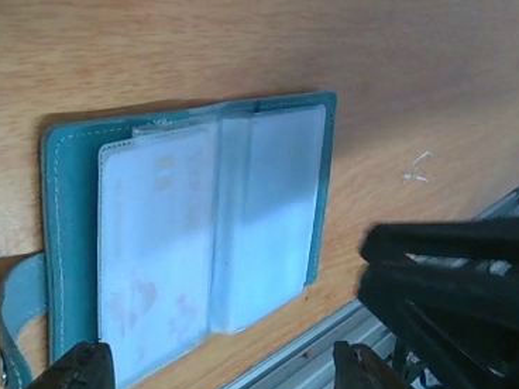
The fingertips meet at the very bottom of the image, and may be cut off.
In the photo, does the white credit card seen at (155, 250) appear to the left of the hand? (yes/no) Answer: Yes.
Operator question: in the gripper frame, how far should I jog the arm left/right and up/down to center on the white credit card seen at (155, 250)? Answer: Move the gripper 2.4 centimetres to the left and 3.7 centimetres down.
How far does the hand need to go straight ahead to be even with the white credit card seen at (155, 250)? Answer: The white credit card seen at (155, 250): 9.4 centimetres.
